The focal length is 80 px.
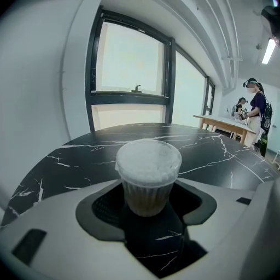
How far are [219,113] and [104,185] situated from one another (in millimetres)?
3523

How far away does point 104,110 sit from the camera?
644mm

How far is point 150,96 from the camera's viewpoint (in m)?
0.783

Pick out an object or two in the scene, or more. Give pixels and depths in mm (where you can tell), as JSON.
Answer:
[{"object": "container", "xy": [148, 163], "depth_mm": 78}, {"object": "wooden bench", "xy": [227, 123]}]

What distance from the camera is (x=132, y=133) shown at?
13.13 inches

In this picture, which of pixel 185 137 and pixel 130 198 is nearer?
pixel 130 198

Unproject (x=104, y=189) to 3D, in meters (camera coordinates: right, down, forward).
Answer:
(-0.039, 0.053, 0.079)

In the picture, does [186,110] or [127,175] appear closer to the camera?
[127,175]

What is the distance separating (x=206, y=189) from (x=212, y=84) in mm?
3335

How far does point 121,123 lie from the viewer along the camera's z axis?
30.34 inches

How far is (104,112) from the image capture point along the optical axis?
648mm

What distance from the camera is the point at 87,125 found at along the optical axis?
329 millimetres

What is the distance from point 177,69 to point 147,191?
55.69 inches

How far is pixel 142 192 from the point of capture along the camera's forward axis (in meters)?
0.073

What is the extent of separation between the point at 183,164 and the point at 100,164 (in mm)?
174

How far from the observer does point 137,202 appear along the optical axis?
0.274 ft

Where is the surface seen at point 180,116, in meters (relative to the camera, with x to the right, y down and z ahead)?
(0.674, -0.390, 1.254)

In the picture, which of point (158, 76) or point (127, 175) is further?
point (158, 76)
